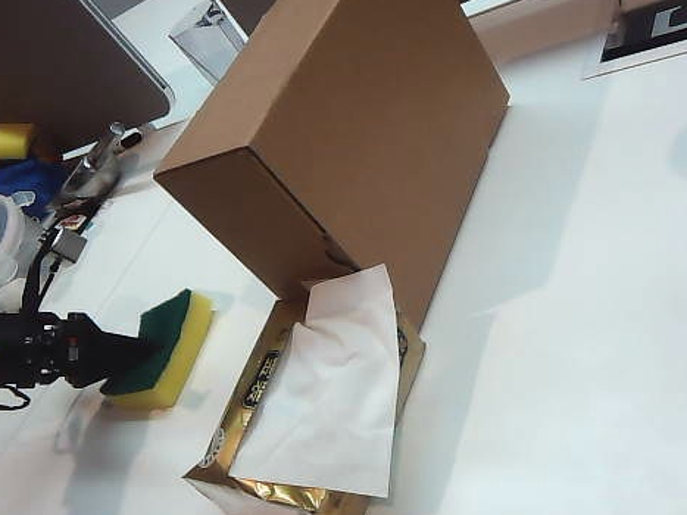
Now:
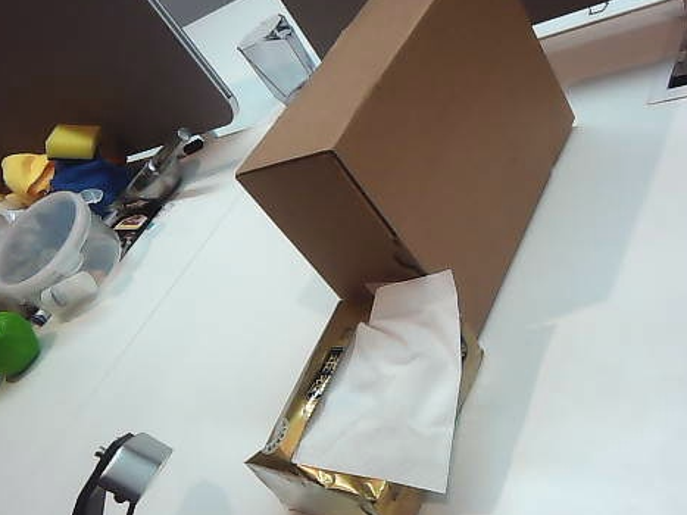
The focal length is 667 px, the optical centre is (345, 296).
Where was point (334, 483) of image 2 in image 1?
[273, 495]
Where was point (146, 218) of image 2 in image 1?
[85, 218]
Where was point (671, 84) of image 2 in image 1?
[604, 58]
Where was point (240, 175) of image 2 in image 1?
[158, 176]
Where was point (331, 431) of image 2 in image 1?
[268, 441]
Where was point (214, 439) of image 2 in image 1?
[157, 449]
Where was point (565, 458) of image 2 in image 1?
[508, 452]
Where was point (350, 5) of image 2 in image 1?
out of view
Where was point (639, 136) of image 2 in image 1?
[573, 113]
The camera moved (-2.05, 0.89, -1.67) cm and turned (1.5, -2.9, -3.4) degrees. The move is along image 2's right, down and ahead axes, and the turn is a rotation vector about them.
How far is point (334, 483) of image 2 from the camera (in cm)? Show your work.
Match in image 1: (273, 495)
Lens distortion: small
Without the rotation = (273, 495) rotated by (-1.5, 2.9, 3.4) degrees = (294, 510)
Shift in x = 294 - 334 = -40 px
Pixels from centre = 294 - 345 = -51 px
Depth = (focal length * move right - pixels from centre * move ahead) / shift = (667 * (-2.05) - (-51) * (-1.67)) / (-40) = (-1367.35 - 85.17) / (-40) = -1452.52 / (-40) = 36.3 cm
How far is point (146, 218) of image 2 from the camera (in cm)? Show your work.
Match in image 1: (85, 218)
Lens distortion: small
Without the rotation = (85, 218) rotated by (-1.5, 2.9, 3.4) degrees = (128, 223)
Shift in x = 128 - 146 = -18 px
Pixels from centre = 128 - 345 = -217 px
Depth = (focal length * move right - pixels from centre * move ahead) / shift = (667 * (-2.05) - (-217) * (-1.67)) / (-18) = (-1367.35 - 362.39) / (-18) = -1729.74 / (-18) = 96.1 cm
